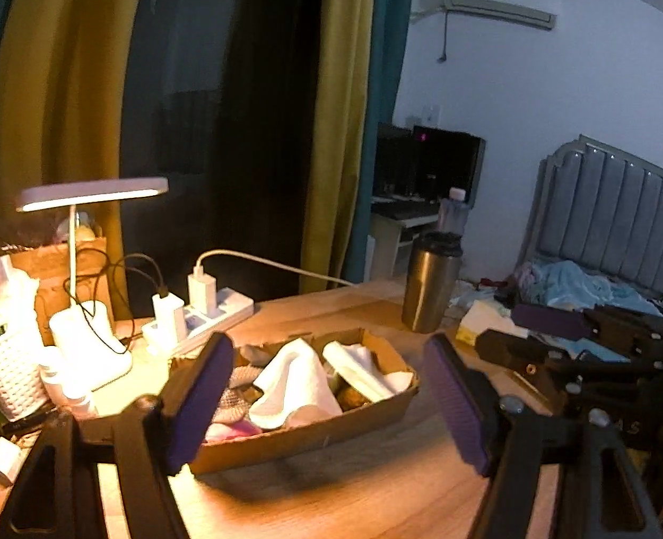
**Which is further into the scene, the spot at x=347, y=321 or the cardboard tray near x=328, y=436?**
The spot at x=347, y=321

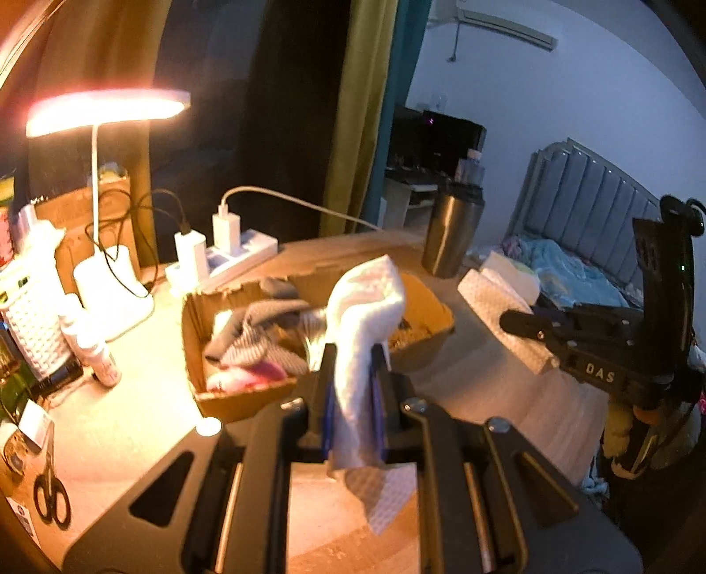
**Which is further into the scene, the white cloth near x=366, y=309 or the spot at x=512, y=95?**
The spot at x=512, y=95

